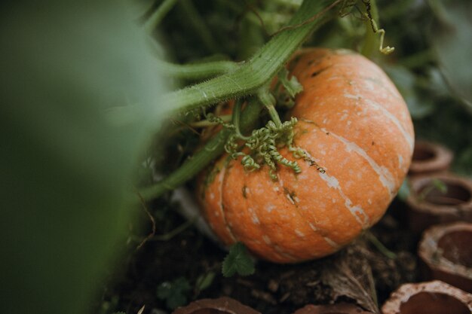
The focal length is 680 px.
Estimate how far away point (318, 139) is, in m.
0.621
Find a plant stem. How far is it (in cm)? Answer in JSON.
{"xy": [203, 155], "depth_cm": 65.9}
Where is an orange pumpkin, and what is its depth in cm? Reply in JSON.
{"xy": [339, 146], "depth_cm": 61.7}
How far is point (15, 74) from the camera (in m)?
0.429
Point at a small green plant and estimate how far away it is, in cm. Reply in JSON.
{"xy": [238, 261], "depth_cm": 64.9}
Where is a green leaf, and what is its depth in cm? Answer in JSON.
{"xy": [174, 292], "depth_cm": 66.5}
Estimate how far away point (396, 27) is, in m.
1.092
